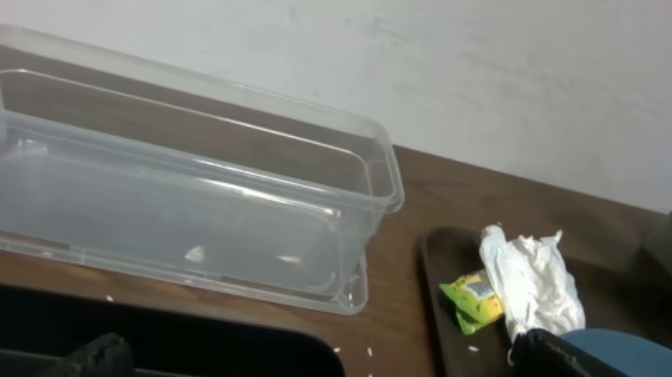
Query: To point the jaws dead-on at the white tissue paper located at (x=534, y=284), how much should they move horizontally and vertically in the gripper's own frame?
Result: right: 17.1 centimeters, then down: 14.9 centimeters
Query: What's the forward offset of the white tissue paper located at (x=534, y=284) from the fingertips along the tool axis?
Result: 22.0 centimeters
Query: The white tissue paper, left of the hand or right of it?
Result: right
